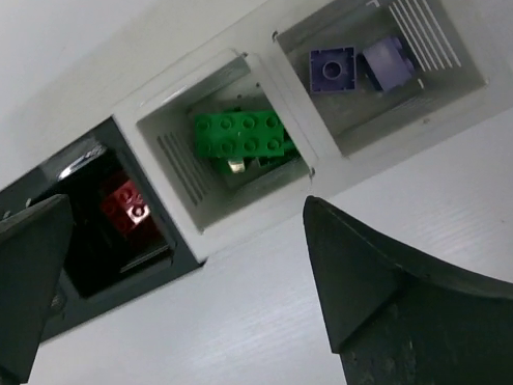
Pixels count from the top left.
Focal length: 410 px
64 mm forward along the gripper axis — would that still leave it short of the purple lego at (332,65)? Write 1 for yes and 0 for no. 1
Should the jaws be shifted right to match up with the purple lego at (332,65)? Write 1 for yes and 0 for no. 1
